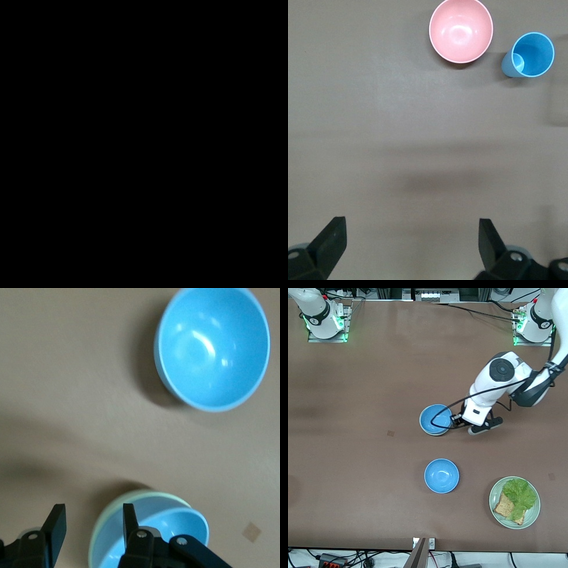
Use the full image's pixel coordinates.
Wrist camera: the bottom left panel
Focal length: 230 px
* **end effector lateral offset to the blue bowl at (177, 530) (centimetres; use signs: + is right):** 9.5
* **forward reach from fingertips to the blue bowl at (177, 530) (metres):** 0.108
